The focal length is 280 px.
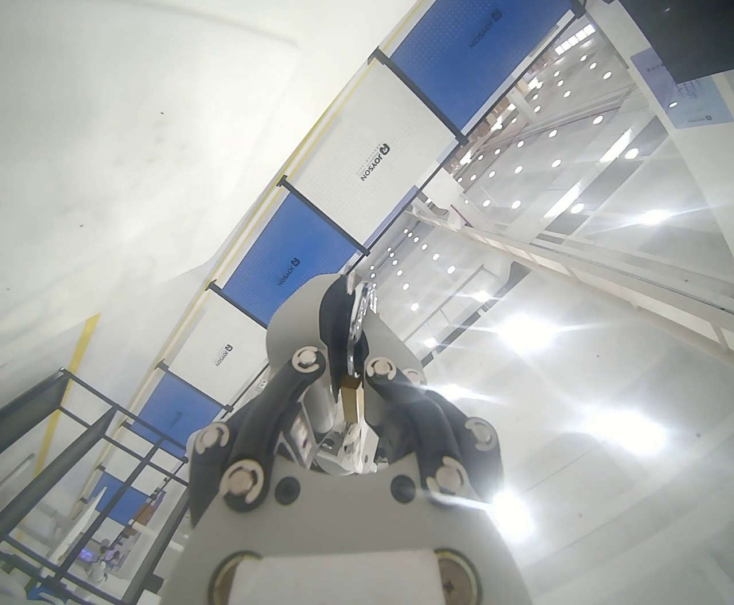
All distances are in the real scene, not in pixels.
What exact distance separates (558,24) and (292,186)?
2.881m

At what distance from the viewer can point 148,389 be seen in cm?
392.8

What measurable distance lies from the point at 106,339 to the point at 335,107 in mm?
2763

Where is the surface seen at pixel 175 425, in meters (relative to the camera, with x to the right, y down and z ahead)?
(-2.813, 1.919, 4.149)

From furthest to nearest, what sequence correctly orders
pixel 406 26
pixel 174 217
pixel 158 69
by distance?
pixel 406 26, pixel 174 217, pixel 158 69

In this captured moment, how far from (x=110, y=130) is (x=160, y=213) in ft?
0.405

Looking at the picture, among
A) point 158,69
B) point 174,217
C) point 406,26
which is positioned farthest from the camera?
point 406,26

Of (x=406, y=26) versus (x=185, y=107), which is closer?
(x=185, y=107)

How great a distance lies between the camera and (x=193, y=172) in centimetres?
26.1

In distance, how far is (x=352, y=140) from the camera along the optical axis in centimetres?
267.1

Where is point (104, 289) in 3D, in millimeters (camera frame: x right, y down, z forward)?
(-273, -14, 283)

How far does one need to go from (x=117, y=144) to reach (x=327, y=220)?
9.666 feet

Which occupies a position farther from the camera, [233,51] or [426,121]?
[426,121]

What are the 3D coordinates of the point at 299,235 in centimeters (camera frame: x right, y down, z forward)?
(-64.3, -75.9, 309.3)

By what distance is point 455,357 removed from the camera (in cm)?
624.5

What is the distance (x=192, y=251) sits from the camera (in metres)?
0.434

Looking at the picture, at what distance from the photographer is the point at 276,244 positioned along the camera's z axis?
124.35 inches

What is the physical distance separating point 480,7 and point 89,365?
167.92 inches

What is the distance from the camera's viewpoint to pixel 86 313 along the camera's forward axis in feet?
0.955

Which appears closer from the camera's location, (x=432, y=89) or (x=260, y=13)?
(x=260, y=13)

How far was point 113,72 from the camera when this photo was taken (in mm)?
128

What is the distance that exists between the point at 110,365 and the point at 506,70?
14.258ft

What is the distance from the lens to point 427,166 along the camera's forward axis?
2683mm
